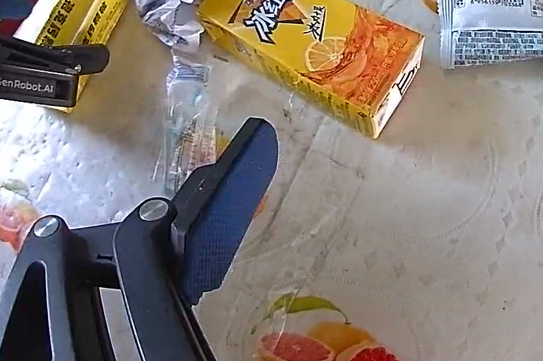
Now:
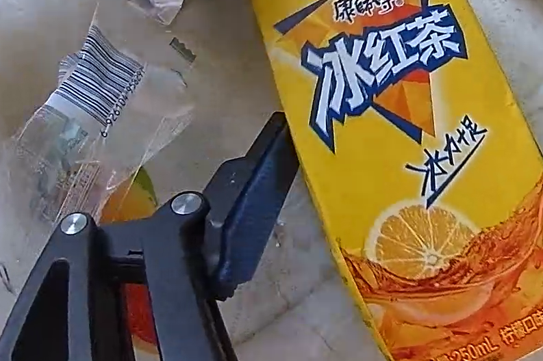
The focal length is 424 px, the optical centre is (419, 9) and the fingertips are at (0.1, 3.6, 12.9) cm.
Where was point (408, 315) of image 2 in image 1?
[340, 80]
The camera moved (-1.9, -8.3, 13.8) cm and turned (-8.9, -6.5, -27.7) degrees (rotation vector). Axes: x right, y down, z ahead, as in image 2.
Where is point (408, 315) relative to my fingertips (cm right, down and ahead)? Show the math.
In image 1: (340, 80)
Lens distortion: too large to triangulate
Depth ≈ 8.1 cm
Right of the camera ≈ -0.2 cm
Down from the camera ≈ 7.2 cm
Offset = (right, down, depth) - fingertips = (-0.2, 7.2, 8.1) - (0.1, 3.6, 12.9) = (-0.3, 3.6, -4.8) cm
Is that point where the fingertips would close? no
